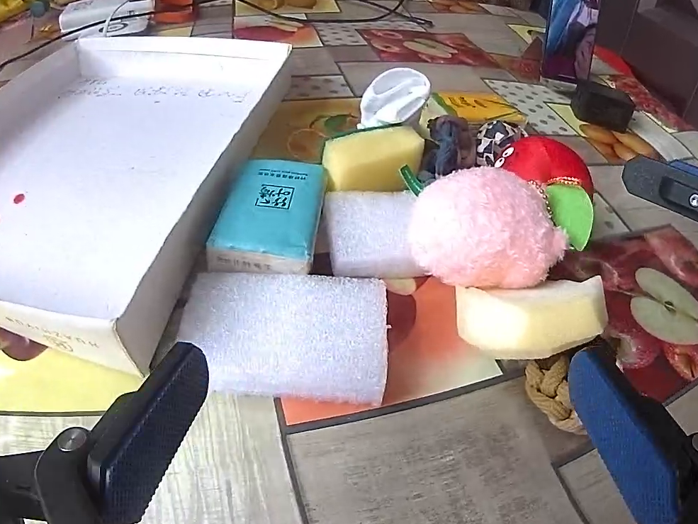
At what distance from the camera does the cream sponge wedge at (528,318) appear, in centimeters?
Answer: 15.9 centimeters.
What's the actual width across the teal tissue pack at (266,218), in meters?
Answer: 0.049 meters.
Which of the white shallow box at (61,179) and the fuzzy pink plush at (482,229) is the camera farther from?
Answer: The white shallow box.
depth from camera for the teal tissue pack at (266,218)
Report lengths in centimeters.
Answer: 20.4 centimeters.
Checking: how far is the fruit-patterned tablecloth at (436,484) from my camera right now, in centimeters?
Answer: 15.2 centimeters.
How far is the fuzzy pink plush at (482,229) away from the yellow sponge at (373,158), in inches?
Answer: 3.4 inches.
